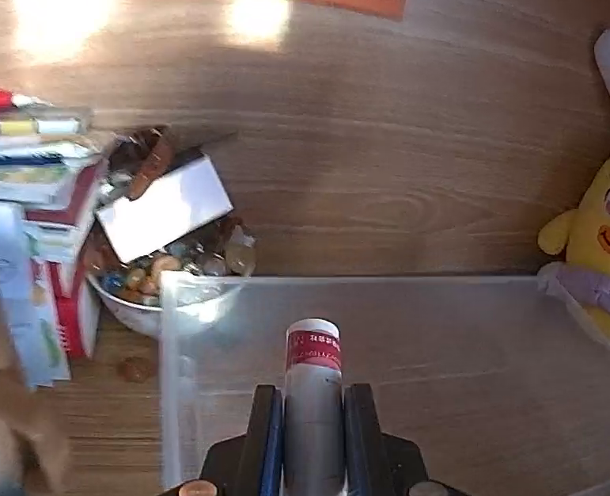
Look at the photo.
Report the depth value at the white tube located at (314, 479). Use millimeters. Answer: 100
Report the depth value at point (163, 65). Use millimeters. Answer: 293
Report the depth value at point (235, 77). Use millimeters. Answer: 309
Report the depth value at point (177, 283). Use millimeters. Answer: 242
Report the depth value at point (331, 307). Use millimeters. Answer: 275
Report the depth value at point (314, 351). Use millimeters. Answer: 125
